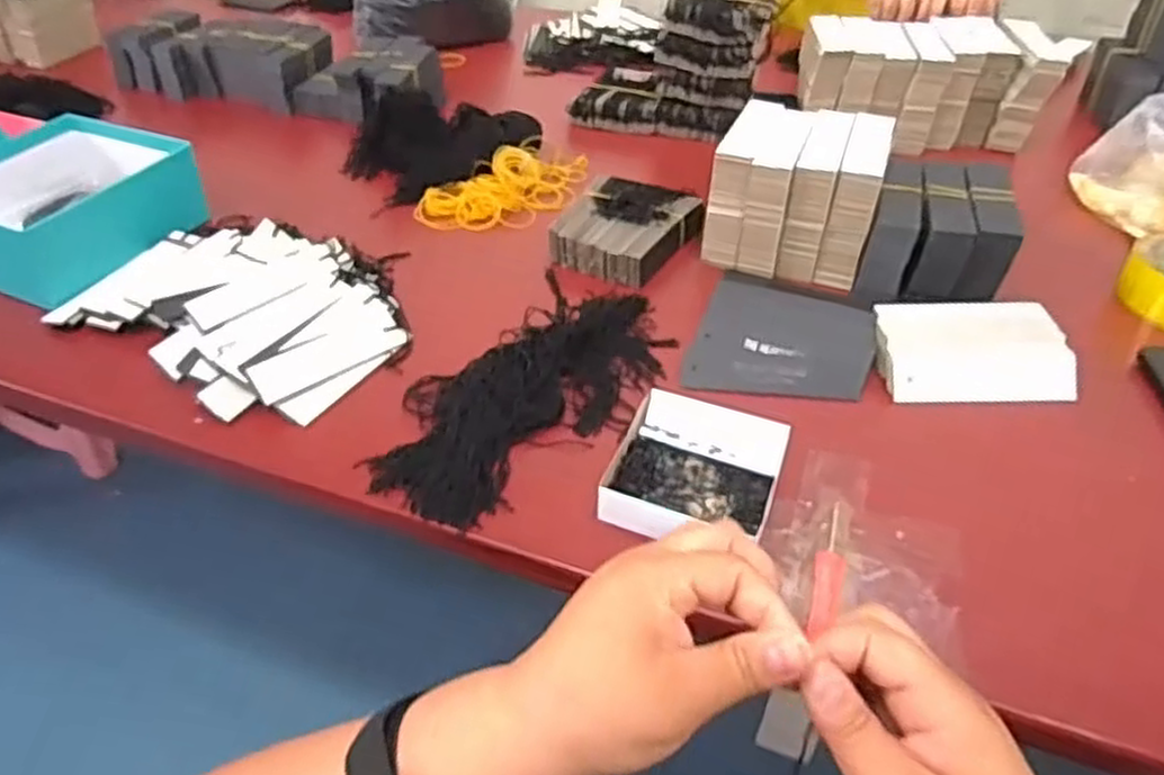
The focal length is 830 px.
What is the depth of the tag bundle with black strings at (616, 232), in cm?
78.5
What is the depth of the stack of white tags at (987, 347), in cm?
61.9
